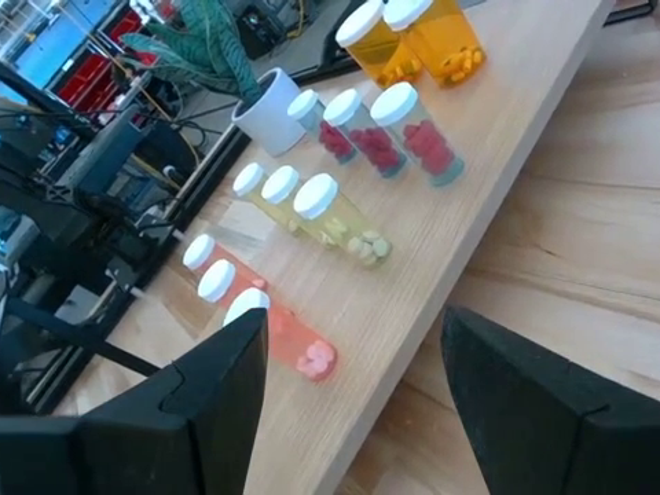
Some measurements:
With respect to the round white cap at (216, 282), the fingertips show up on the right side of the frame.
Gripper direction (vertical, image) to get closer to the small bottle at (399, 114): up.
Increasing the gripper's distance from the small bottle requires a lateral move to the left.
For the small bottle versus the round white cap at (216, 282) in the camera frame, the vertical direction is up.
